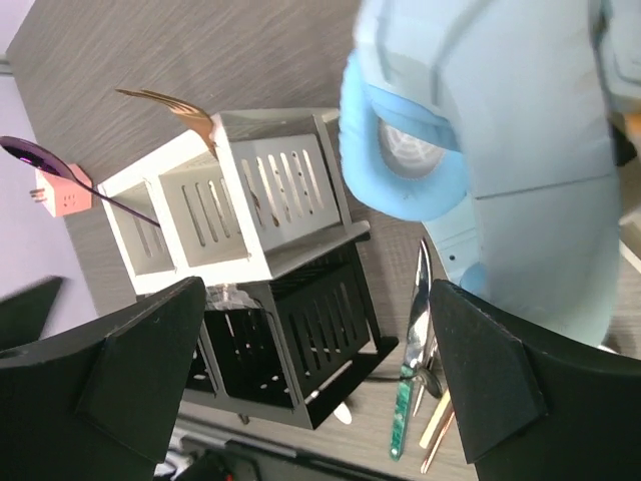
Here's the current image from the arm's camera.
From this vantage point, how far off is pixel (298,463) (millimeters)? I'd estimate 501 mm.
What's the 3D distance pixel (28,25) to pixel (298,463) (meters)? 0.787 m or so.
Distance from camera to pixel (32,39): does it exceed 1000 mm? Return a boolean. False
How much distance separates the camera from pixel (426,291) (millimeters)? Close to 328 mm.
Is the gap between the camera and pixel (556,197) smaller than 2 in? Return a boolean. False
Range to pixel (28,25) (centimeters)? About 63.1 cm.
